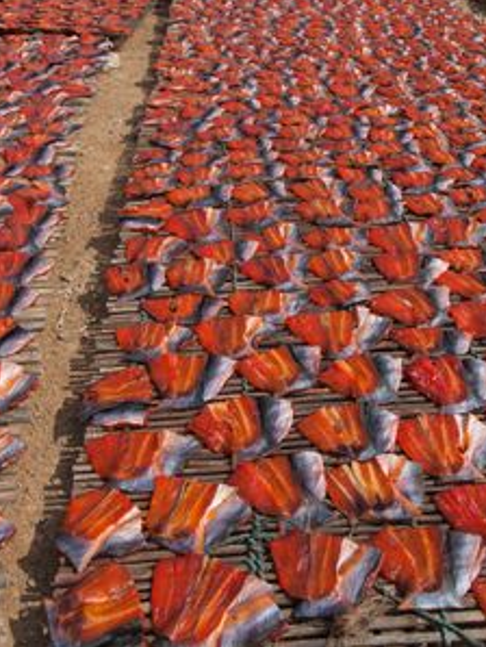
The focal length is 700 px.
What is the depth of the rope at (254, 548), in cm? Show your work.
Edges: (254, 513), (257, 575)
True size ≈ 21.3 cm
Size in the image = √((257 − 254)² + (575 − 513)²) = 62 px
Depth = focal length × true size ÷ size in the image = 700 × 21.3 ÷ 62 = 240.5 cm
